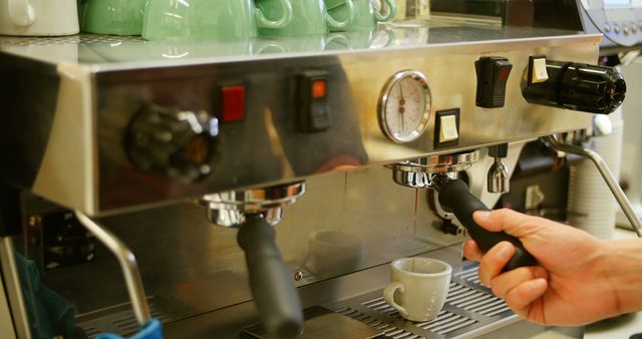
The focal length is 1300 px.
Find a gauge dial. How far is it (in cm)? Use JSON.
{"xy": [404, 106], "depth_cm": 104.1}
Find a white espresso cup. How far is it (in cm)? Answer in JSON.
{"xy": [418, 287], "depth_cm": 124.1}
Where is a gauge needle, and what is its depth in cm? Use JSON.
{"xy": [401, 107], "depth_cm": 103.9}
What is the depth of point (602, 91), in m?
1.136
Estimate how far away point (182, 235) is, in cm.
113.3
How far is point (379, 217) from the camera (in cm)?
130.5
